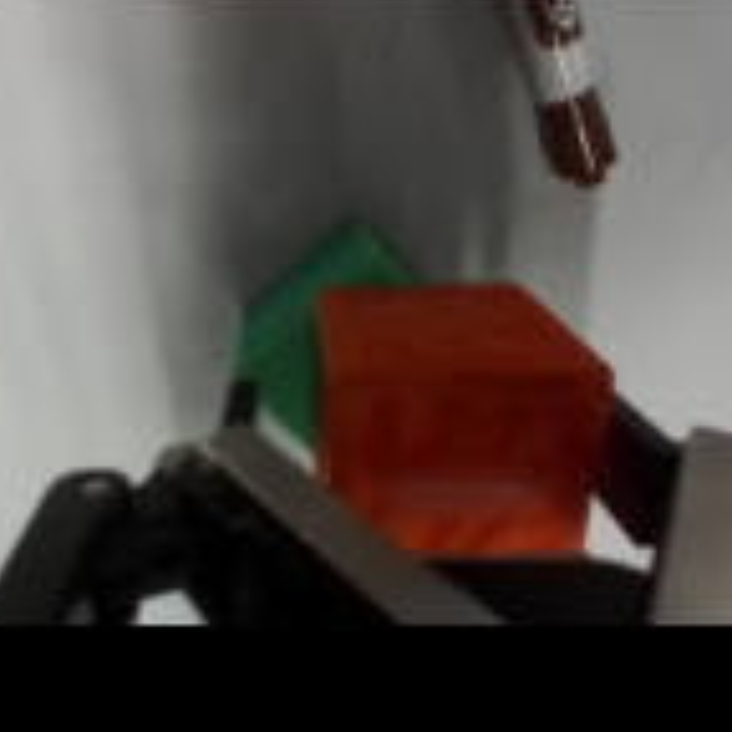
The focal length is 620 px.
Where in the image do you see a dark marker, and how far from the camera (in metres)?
(556, 73), 0.184 metres

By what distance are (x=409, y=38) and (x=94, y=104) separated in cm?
10.2

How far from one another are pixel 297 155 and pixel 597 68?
9.8cm

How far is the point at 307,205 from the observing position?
203 mm

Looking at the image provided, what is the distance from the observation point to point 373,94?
19.1 centimetres

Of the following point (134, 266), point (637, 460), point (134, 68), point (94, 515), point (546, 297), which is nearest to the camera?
point (94, 515)

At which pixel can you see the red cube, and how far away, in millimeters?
[460,409], 119 millimeters

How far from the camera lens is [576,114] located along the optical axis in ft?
0.62

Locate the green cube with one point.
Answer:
(302, 327)

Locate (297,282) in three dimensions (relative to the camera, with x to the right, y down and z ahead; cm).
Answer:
(-2.2, -2.7, 19.7)

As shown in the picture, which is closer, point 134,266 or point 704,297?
point 134,266

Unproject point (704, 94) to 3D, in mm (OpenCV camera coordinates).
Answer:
(108, -88, 205)

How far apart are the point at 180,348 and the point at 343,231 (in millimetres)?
73

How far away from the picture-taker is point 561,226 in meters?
0.22

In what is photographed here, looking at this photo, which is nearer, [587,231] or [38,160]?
[38,160]

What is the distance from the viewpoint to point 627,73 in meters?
0.20

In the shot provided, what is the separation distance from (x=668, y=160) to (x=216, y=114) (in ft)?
0.49

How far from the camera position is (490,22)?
18.7 cm

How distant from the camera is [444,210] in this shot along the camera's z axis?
0.689 feet

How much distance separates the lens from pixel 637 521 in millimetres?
131
